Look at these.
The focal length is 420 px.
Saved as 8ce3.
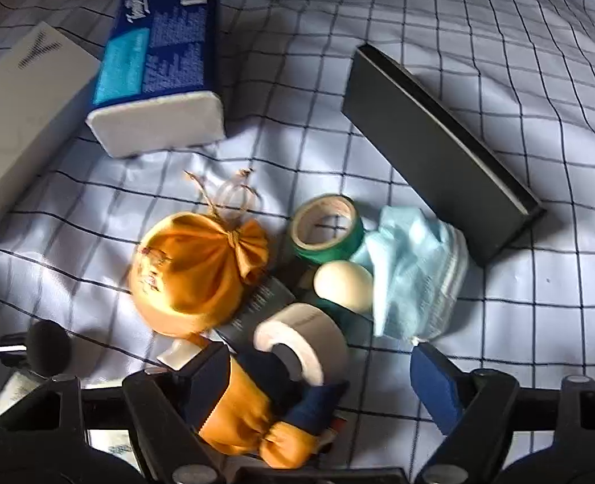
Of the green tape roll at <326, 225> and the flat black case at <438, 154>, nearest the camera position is the flat black case.
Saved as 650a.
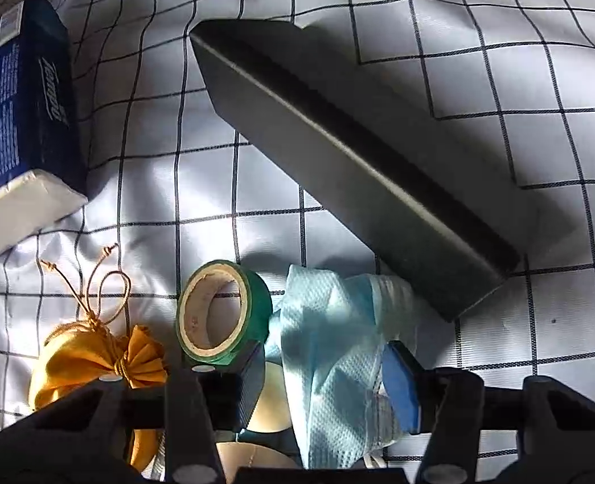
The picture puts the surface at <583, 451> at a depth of five centimetres.
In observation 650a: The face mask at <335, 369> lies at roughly sixteen centimetres from the camera.
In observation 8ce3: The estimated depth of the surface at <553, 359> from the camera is twenty-two centimetres.
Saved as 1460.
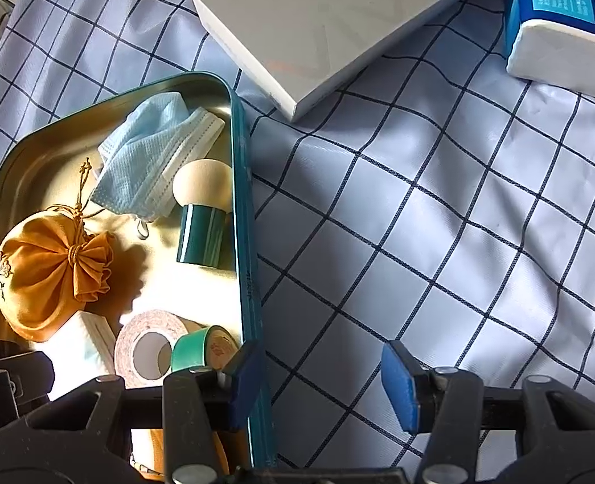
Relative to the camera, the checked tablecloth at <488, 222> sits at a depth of twenty-one centimetres.
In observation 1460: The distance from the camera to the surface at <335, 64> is twenty-one centimetres.
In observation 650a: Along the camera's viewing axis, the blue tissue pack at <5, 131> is nineteen centimetres out.
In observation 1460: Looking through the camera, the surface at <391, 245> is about twenty-three centimetres away.
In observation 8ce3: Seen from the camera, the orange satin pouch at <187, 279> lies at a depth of twenty-three centimetres.
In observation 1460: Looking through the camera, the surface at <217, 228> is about twenty-two centimetres away.
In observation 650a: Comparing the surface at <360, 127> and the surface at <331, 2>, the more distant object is the surface at <331, 2>.
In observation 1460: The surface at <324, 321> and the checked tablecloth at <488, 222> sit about ten centimetres from each other.
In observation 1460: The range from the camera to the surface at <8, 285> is twenty-one centimetres.
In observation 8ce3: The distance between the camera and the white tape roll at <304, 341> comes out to twenty-one centimetres.
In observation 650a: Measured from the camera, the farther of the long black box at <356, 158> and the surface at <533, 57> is the surface at <533, 57>.
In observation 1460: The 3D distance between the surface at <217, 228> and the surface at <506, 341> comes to sixteen centimetres.
